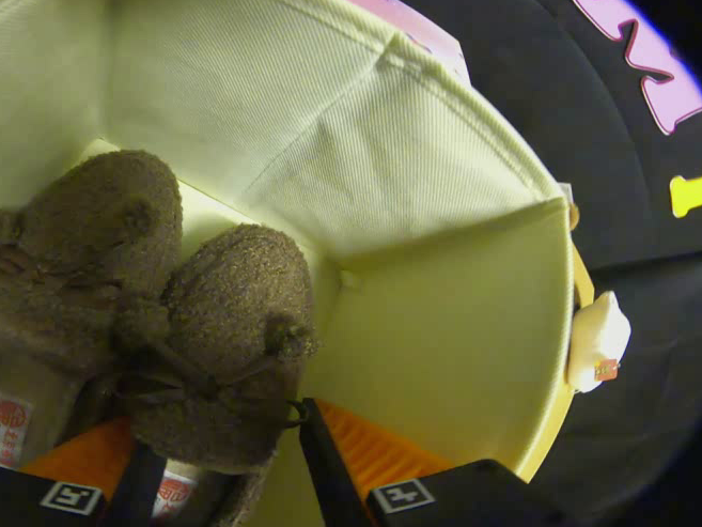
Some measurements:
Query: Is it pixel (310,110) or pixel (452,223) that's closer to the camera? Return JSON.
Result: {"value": "pixel (310,110)"}
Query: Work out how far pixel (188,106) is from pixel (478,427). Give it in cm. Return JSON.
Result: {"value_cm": 18.1}
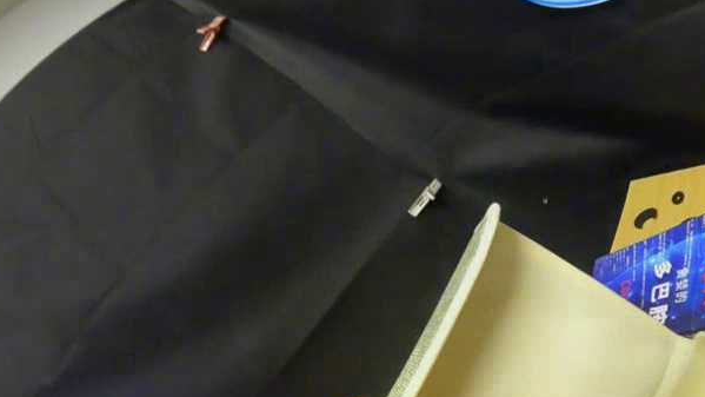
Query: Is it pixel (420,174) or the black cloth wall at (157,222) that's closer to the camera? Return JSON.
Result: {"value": "black cloth wall at (157,222)"}
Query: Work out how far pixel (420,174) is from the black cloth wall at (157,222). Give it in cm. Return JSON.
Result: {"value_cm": 60.0}
